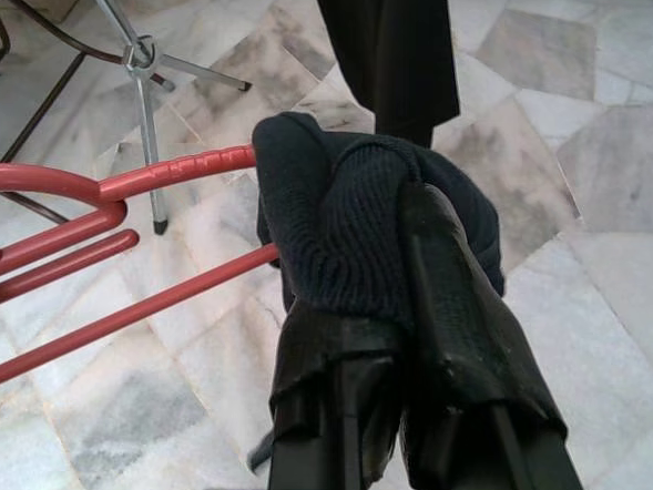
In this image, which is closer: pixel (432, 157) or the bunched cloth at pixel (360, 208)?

The bunched cloth at pixel (360, 208).

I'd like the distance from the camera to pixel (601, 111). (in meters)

0.936 m.

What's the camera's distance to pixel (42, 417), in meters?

0.853 m.

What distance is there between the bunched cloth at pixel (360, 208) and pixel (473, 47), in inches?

45.6 in.

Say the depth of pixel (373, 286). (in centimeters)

6.1 cm.

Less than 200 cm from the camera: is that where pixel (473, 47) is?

Yes.

